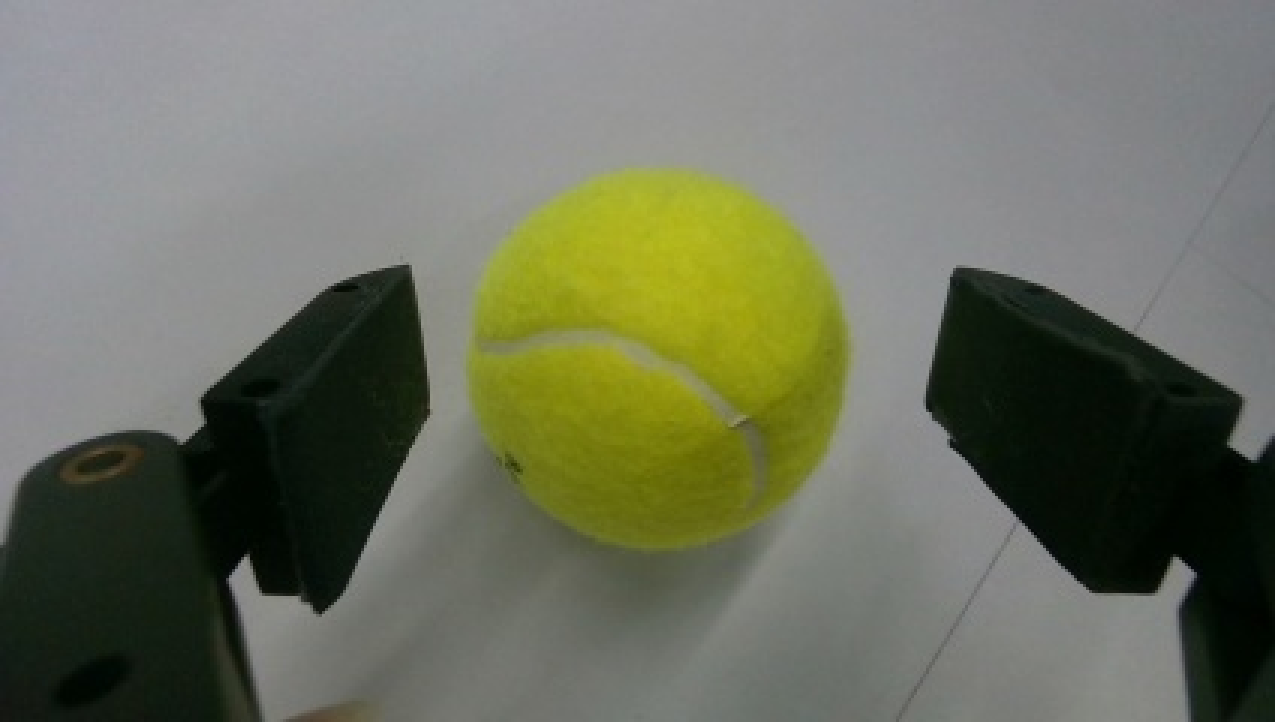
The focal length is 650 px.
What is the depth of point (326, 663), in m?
0.116
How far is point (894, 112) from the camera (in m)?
0.207
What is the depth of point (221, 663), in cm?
4.6
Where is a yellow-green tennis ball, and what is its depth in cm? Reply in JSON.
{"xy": [663, 344], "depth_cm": 8.7}
